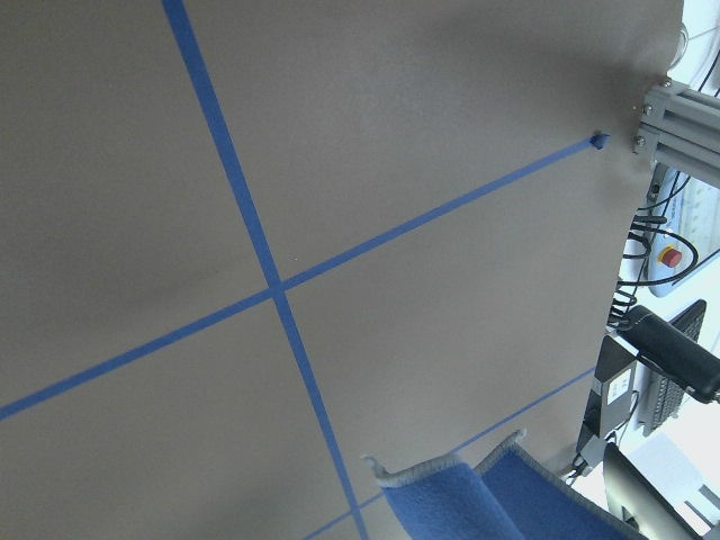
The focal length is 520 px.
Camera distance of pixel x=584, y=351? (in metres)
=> 0.71 m
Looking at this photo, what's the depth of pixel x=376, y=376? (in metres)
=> 0.52 m
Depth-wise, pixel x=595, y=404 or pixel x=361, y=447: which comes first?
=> pixel x=361, y=447
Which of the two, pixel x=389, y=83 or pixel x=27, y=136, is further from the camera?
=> pixel x=389, y=83
